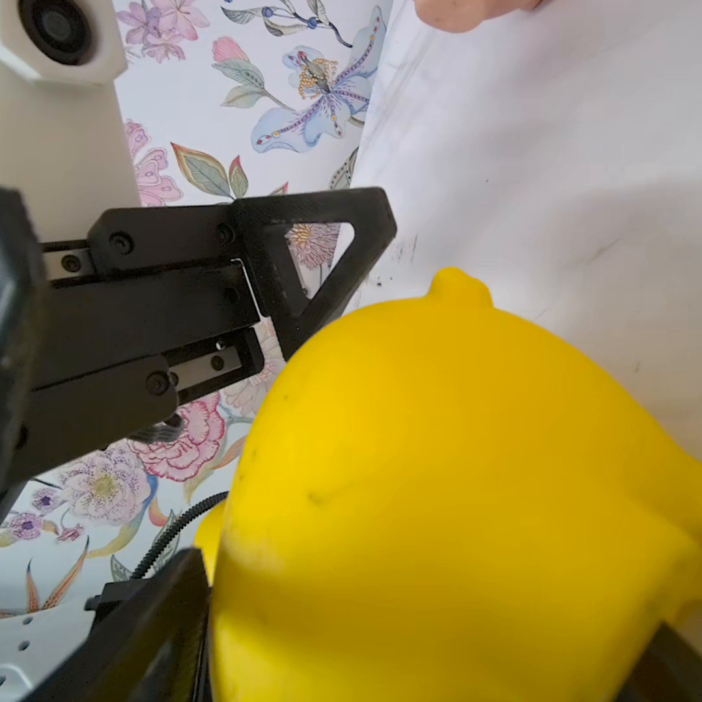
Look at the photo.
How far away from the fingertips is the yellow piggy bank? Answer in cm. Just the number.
3.6
